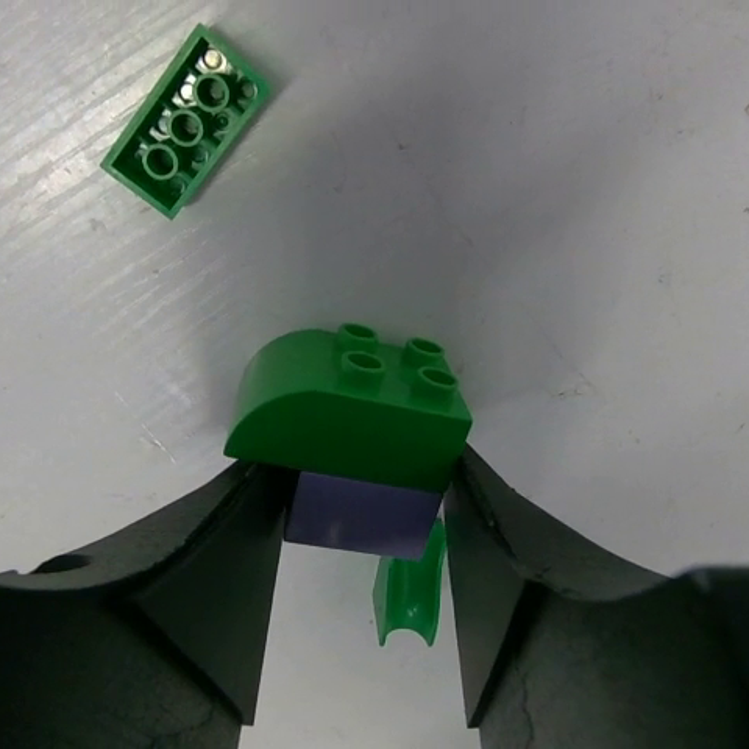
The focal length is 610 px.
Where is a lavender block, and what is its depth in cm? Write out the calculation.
Pixel: (361, 518)
Endpoints: (292, 506), (429, 528)
Apparent span = √((429 - 292)² + (528 - 506)²) = 139 px
True span ≈ 3.1 cm
Distance from the camera = focal length × true span / apparent span = 610 × 3.1 / 139 = 13.6 cm
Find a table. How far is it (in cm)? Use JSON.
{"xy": [642, 188], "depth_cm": 13.8}
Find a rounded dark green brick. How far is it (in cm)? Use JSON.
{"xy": [348, 409], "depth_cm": 11.9}
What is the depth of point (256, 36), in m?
0.115
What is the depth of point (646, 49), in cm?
12.4
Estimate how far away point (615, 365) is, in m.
0.159
